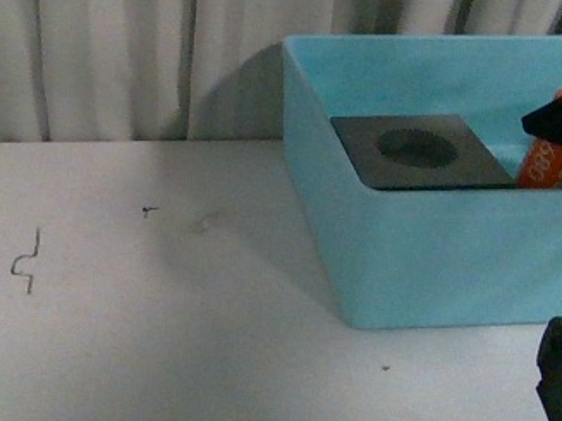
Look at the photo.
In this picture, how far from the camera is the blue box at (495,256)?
407mm
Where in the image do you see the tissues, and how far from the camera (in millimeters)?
I don't see the tissues anywhere in the frame.
